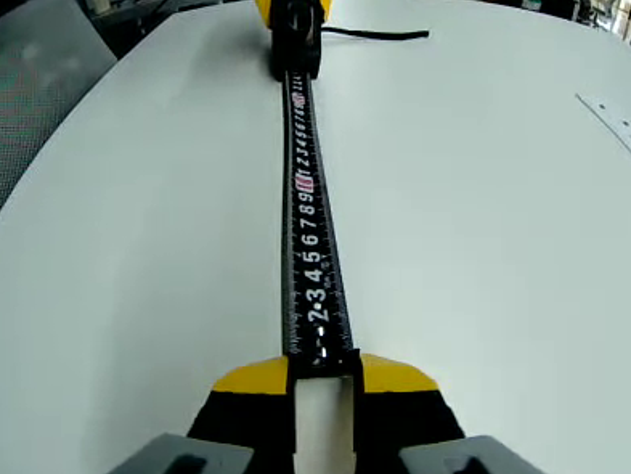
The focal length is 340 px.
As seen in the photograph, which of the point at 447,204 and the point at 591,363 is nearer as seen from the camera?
the point at 591,363

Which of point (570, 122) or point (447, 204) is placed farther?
point (570, 122)

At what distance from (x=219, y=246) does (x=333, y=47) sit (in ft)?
0.917

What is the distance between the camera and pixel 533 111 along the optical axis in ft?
0.811

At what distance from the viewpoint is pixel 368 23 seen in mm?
397

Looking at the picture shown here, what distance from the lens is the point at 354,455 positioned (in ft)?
0.356

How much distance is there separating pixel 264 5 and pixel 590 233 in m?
0.336

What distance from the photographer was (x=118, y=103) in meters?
0.291

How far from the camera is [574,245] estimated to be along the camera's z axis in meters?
0.158

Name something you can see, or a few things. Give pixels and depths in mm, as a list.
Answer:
- blade [305, 233]: 165 mm

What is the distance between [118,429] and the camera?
112 millimetres

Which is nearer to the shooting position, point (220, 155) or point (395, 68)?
point (220, 155)

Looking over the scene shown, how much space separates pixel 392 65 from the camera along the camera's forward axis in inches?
11.93

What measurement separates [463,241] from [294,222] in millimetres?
88

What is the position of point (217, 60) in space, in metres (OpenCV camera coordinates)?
(-0.113, -0.197, 0.336)

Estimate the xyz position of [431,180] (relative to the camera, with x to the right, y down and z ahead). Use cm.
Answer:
(7.0, -3.3, 19.6)

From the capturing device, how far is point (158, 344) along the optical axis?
139 mm

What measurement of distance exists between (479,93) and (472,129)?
6.8 centimetres
